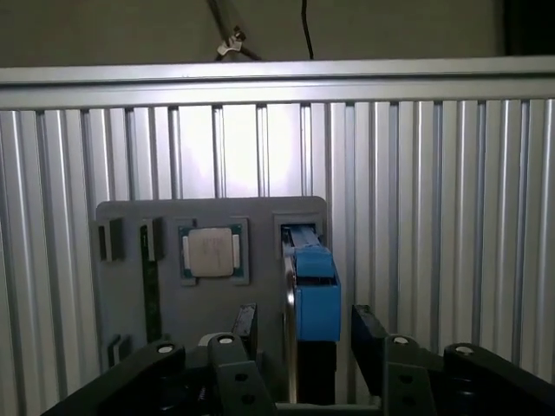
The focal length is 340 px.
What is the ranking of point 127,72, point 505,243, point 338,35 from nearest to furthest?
point 127,72
point 505,243
point 338,35

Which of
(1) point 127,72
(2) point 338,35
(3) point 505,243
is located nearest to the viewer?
(1) point 127,72

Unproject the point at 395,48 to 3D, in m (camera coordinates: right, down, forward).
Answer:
(0.332, -0.464, 0.959)

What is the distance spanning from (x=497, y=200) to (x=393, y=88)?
0.141m

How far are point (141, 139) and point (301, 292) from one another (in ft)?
0.731

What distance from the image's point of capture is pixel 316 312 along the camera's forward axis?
0.158m

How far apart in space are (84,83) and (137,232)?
143mm

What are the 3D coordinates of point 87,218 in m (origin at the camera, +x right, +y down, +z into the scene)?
(-0.174, 0.006, 0.311)

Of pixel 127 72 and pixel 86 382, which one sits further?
pixel 86 382

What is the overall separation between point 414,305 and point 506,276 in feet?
0.300

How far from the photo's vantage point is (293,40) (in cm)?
95.0

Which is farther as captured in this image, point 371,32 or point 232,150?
point 371,32

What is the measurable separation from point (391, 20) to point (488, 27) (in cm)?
27.8

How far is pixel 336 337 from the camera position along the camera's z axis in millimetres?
159

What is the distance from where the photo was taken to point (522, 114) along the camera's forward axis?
31.0 cm

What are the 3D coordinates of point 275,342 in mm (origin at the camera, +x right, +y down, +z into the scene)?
(-2, 120, 314)

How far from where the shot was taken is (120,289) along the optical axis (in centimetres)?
30.9

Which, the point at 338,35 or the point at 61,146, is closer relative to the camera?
the point at 61,146

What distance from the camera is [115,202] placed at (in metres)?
0.302

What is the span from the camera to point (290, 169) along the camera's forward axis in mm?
308

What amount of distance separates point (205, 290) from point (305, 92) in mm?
198

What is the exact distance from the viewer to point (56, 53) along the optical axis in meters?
0.969

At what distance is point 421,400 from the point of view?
7.8cm
